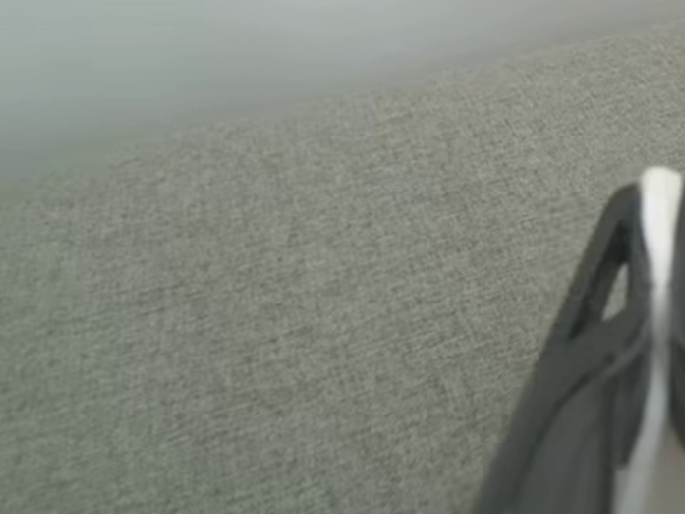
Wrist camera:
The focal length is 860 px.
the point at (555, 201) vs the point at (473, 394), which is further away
The point at (555, 201) is more distant.
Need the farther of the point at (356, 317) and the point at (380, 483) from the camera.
The point at (356, 317) is the farther one.
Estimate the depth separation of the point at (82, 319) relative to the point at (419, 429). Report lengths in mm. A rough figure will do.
Close to 31 mm.
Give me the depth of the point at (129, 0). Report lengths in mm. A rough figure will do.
Close to 341 mm.
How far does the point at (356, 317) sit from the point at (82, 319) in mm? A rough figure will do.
Somewhere around 49 mm.
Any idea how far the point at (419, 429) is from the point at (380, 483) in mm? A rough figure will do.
10 mm or so.
